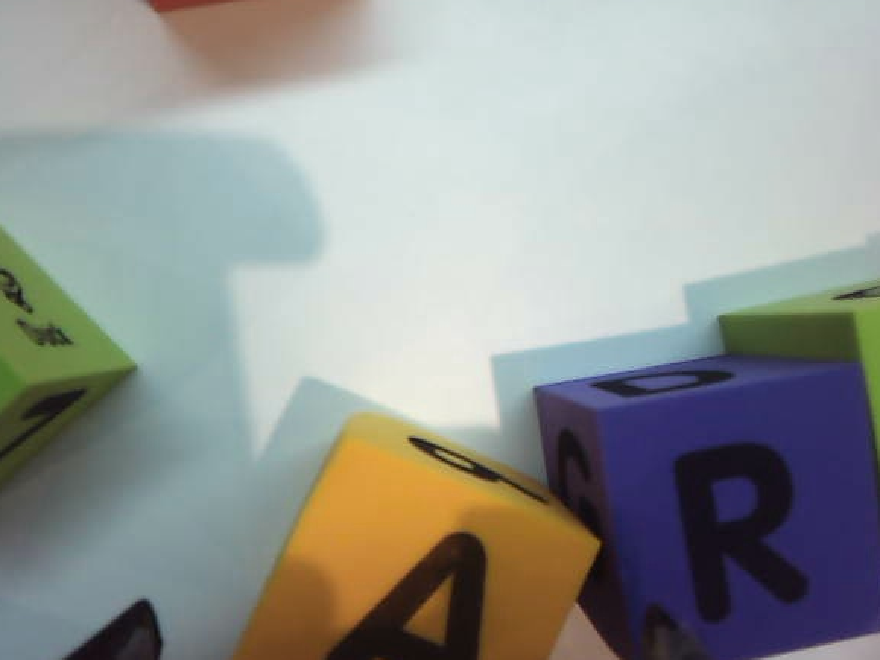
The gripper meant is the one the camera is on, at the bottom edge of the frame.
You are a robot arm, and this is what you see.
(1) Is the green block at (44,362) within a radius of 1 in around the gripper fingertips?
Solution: No.
